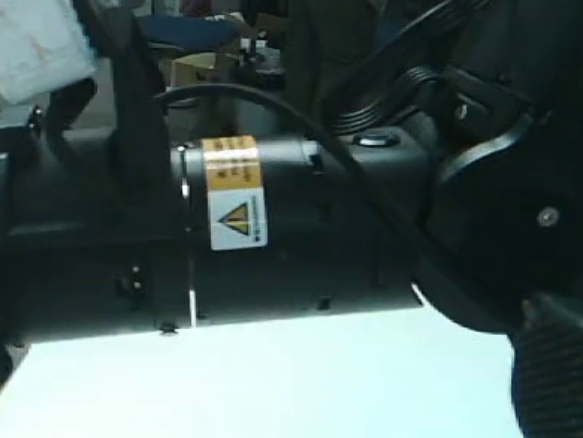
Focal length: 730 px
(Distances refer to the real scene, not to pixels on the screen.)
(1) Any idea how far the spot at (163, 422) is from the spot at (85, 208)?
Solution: 23.6cm
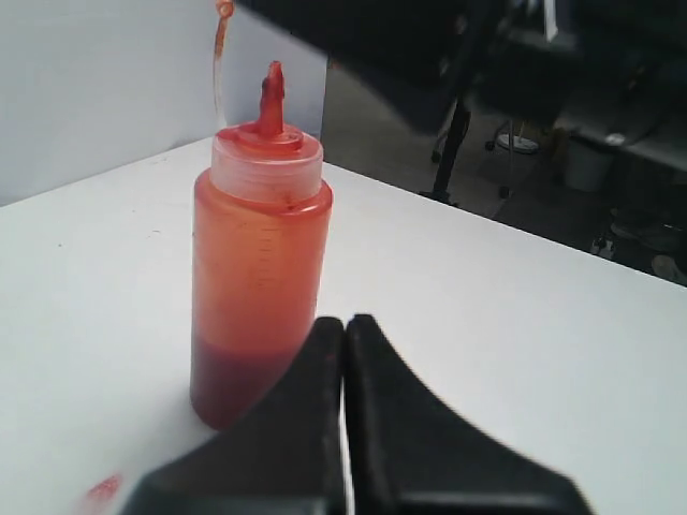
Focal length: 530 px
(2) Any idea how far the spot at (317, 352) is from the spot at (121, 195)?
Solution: 47.7cm
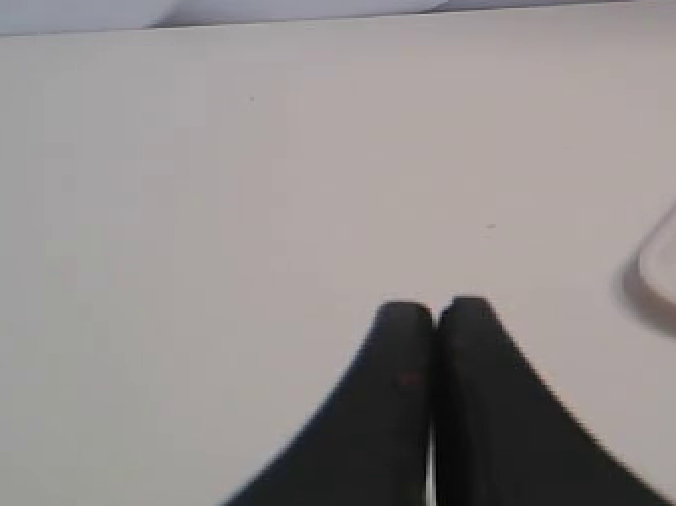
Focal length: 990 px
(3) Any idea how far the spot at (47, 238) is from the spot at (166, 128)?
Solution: 11.4cm
